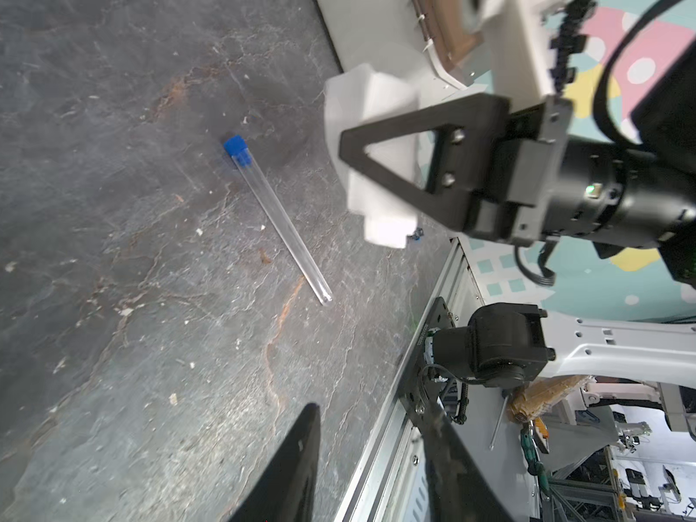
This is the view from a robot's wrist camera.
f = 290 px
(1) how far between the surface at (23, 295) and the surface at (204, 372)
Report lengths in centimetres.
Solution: 9.1 centimetres or so.
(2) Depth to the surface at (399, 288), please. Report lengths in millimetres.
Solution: Its depth is about 400 millimetres.
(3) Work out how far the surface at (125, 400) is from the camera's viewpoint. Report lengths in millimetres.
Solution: 163 millimetres or so.
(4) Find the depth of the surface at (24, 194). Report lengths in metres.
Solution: It's about 0.152 metres away.
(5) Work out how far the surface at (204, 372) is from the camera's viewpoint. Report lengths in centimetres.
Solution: Around 19.4 centimetres.
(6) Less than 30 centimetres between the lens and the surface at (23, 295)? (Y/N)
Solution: Y
